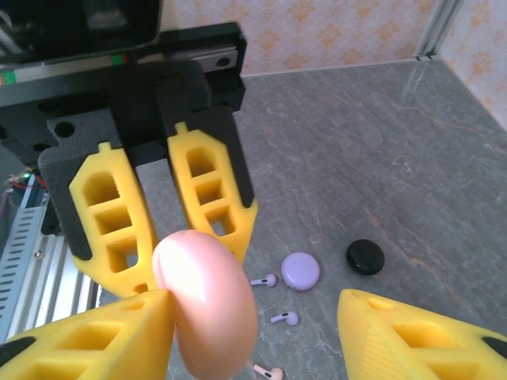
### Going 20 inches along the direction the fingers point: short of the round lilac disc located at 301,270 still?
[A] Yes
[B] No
[B] No

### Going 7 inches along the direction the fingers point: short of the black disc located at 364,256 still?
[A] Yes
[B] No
[A] Yes

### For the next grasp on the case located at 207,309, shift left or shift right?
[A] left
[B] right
[A] left

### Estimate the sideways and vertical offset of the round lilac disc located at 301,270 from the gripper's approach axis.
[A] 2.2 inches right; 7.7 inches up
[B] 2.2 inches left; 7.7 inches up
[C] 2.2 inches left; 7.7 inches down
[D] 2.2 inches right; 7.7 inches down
[D] 2.2 inches right; 7.7 inches down

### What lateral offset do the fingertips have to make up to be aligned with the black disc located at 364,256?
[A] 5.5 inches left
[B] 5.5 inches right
[B] 5.5 inches right

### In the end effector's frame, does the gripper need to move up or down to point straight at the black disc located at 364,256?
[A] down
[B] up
[A] down

